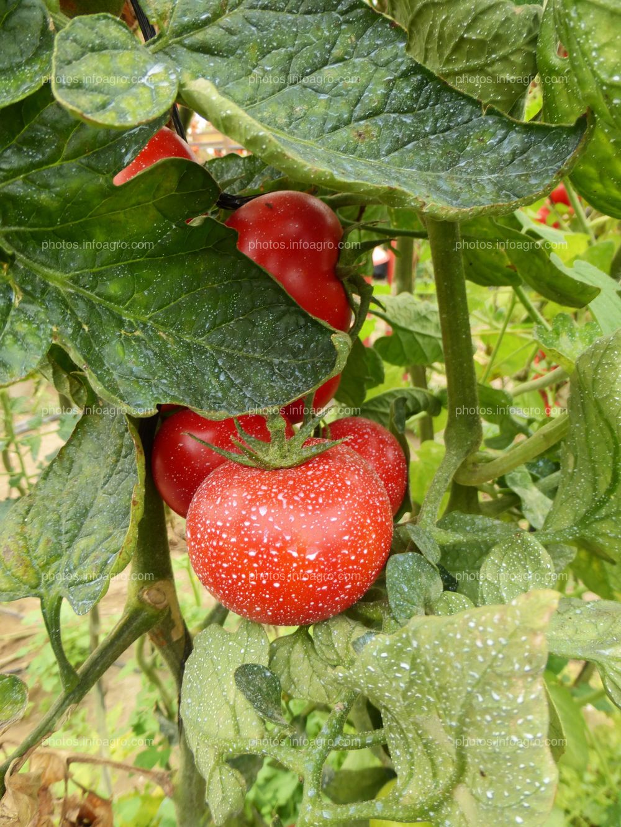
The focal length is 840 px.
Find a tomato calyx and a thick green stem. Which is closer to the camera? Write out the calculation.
Tomato calyx: pixel (276, 444), depth: about 34.0 cm
Thick green stem: pixel (456, 367), depth: about 38.6 cm
Comparison: 34.0 < 38.6
Closer: tomato calyx
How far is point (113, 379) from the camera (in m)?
0.293
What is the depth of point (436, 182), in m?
0.261
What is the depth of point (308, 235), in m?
0.353
